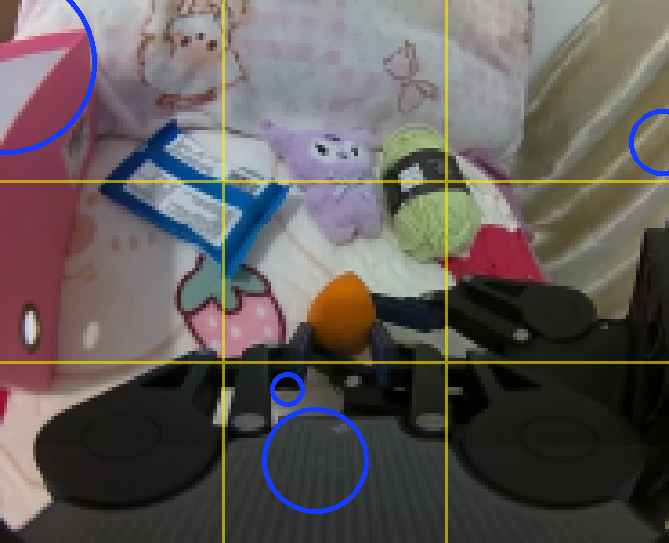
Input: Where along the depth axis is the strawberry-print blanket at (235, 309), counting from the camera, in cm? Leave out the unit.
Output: 18.7
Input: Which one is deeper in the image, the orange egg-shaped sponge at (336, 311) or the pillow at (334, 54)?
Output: pillow
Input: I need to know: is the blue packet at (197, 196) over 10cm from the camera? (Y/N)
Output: Y
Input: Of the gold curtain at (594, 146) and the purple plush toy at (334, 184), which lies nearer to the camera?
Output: purple plush toy
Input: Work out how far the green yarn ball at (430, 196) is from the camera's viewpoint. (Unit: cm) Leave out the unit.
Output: 23.6
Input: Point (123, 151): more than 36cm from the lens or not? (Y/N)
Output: N
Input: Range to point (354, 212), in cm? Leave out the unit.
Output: 23.4
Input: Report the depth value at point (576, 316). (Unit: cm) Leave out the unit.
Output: 11.9
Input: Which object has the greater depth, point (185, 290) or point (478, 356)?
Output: point (185, 290)
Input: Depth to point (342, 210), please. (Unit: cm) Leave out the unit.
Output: 22.9
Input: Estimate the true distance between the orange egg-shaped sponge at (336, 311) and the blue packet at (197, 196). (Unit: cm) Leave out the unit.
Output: 11.9
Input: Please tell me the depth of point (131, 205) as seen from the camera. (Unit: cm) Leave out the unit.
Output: 18.0
